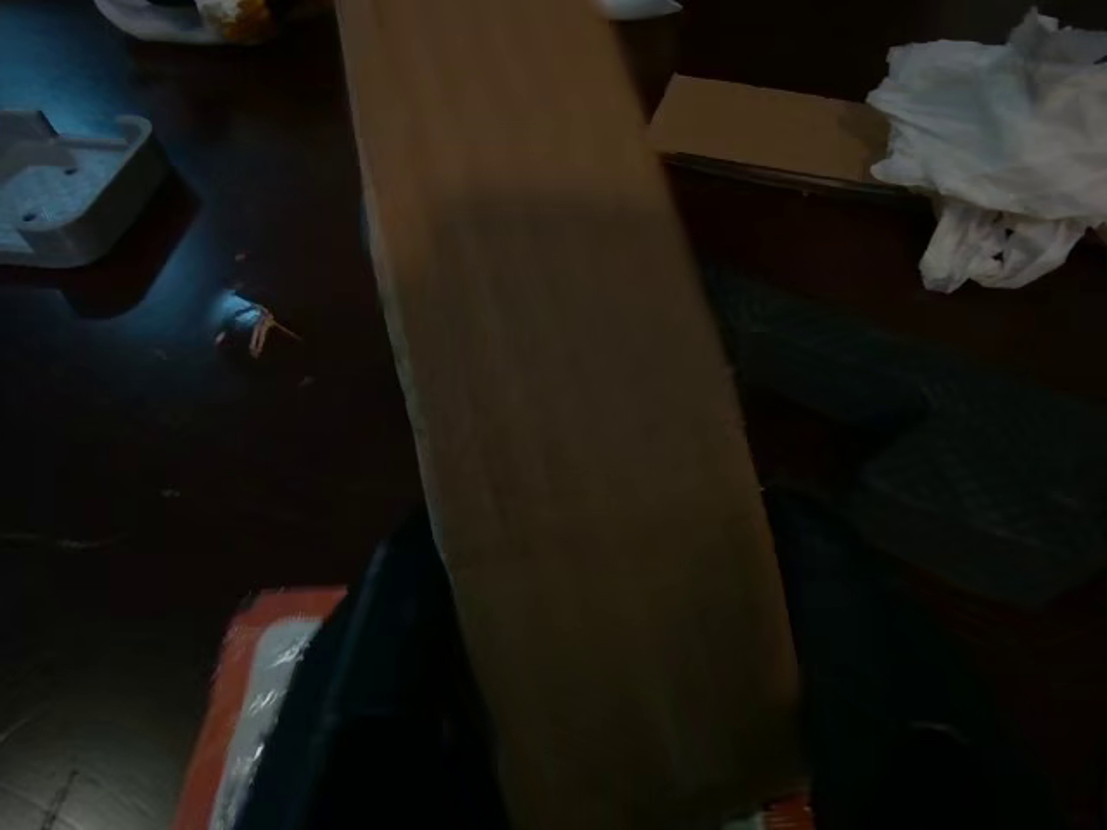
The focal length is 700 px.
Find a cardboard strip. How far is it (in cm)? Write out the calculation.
Location: (554, 434)
Opposite edges: (415, 439), (726, 364)
Size in pixels = √((726 - 415)² + (439 - 364)²) = 320 px
Actual size ≈ 4.0 cm
Depth = focal length × actual size / size in pixels = 700 × 4.0 / 320 = 8.8 cm
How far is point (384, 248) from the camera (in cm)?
8.9
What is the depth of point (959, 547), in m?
0.117
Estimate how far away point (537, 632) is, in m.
0.073
